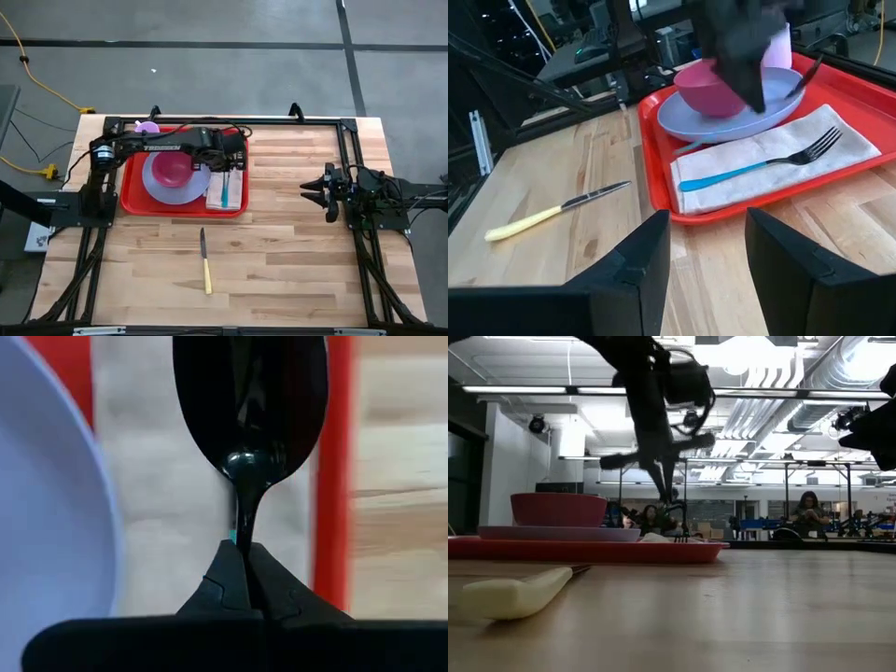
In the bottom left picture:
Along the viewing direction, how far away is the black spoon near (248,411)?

It's about 3.7 in away.

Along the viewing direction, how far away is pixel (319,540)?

It's about 7.8 in away.

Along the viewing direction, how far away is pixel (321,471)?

It's about 7.5 in away.

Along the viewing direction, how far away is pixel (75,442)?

It's about 5.8 in away.

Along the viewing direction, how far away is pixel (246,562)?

It's about 3.5 in away.

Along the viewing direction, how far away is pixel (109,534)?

It's about 6.1 in away.

